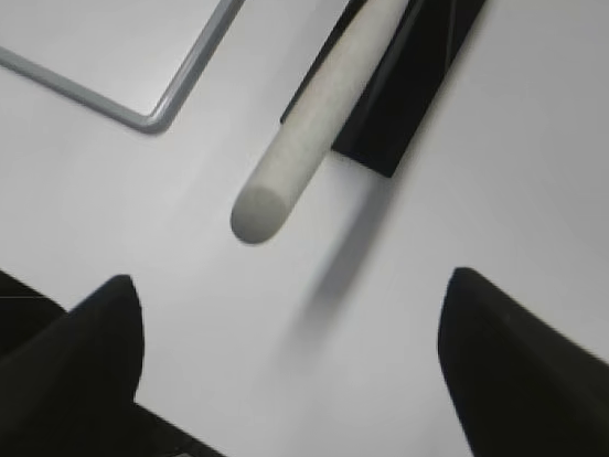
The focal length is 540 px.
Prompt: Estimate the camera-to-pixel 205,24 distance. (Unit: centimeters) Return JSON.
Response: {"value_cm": 37.0}

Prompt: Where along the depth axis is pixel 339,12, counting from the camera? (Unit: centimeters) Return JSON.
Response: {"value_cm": 37.7}

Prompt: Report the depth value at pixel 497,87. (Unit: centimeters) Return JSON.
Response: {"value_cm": 36.8}

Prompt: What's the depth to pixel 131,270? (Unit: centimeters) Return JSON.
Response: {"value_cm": 34.1}

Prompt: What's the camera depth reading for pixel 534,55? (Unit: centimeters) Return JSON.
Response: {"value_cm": 37.2}

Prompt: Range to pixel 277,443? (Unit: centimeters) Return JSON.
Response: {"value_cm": 32.3}

